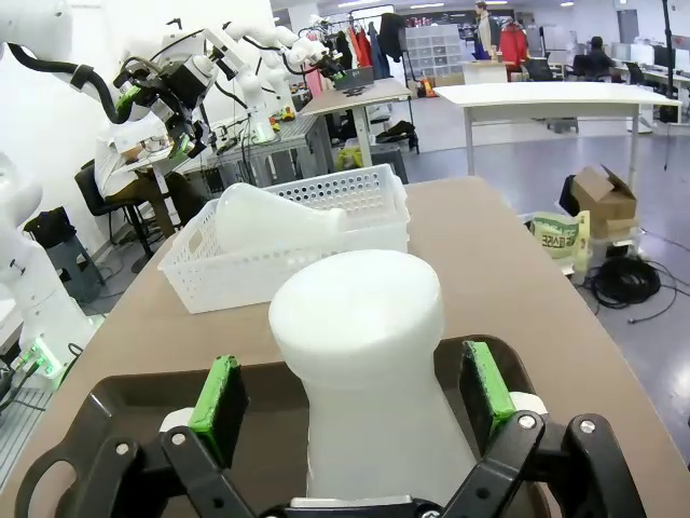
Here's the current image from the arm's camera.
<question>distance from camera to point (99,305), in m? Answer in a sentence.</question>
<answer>Point (99,305) lies at roughly 2.314m from the camera.</answer>
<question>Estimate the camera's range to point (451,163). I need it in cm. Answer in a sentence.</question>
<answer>The camera sees point (451,163) at a depth of 325.9cm.</answer>
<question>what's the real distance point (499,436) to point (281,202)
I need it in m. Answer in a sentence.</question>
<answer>Point (499,436) and point (281,202) are 0.450m apart.</answer>
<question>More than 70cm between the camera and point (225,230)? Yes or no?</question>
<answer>no</answer>
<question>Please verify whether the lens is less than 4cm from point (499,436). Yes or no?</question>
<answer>no</answer>
